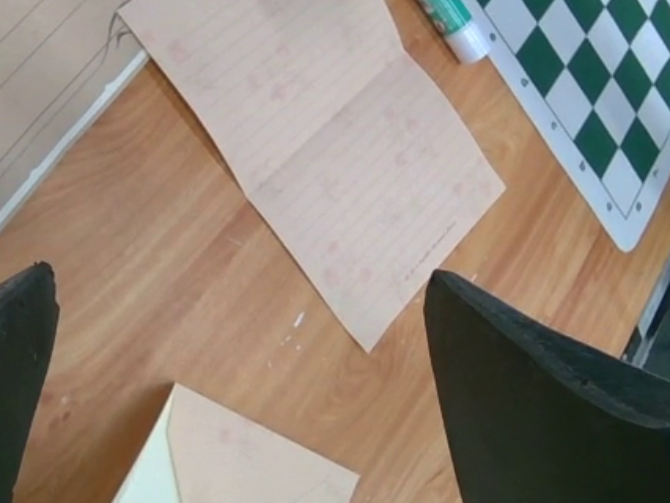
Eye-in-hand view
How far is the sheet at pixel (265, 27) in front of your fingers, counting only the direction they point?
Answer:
7.9 inches.
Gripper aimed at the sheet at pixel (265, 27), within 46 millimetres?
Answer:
No.
